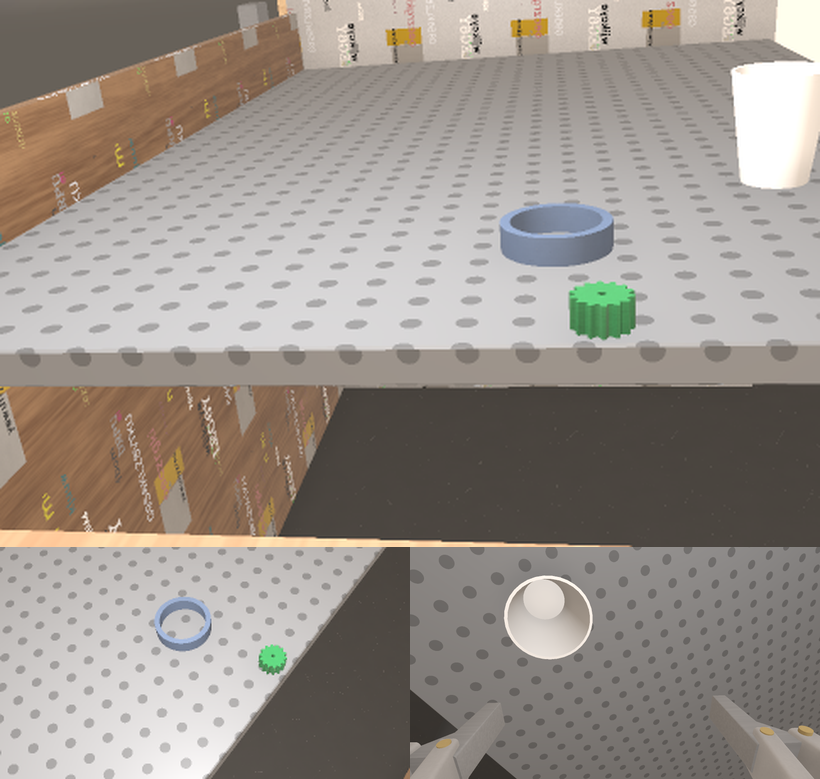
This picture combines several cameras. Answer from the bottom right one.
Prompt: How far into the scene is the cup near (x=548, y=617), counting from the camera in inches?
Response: 13.4 inches

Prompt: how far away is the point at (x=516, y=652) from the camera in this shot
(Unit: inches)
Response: 13.8 inches

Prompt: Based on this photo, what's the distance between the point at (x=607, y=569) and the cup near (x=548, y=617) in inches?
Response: 4.4 inches

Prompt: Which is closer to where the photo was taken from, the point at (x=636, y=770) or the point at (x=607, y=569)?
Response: The point at (x=607, y=569)

